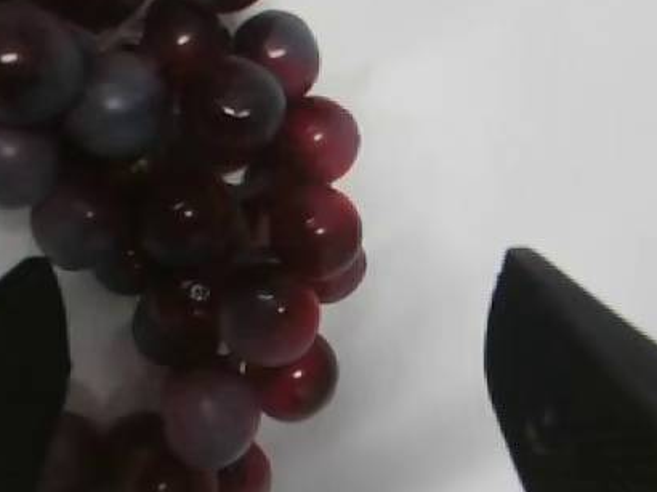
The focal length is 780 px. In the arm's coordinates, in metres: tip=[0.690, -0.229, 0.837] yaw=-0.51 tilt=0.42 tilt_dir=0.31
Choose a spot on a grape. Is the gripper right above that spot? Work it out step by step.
Grape: at (178, 202)
Spot straight below the gripper: (276, 313)
Error right in the image ≈ -0.015 m
Error up in the image ≈ 0.018 m
Image right, in the arm's axes = (cos(yaw), sin(yaw)) = (cos(-0.51), sin(-0.51)) = (0.873, -0.488)
Image up, in the arm's axes = (-sin(yaw), cos(yaw)) = (0.488, 0.873)
Move = error right * image right + error up * image up = -0.015 * (0.873, -0.488) + 0.018 * (0.488, 0.873) = (-0.004, 0.023) m
Target = tip + move = (0.690, -0.229) + (-0.004, 0.023) = (0.686, -0.206) m
Distance to move = sqrt((-0.004)^2 + 0.023^2) = 0.023 m
Lined up (within 0.02 m)? 0.023 >= 0.02, so no
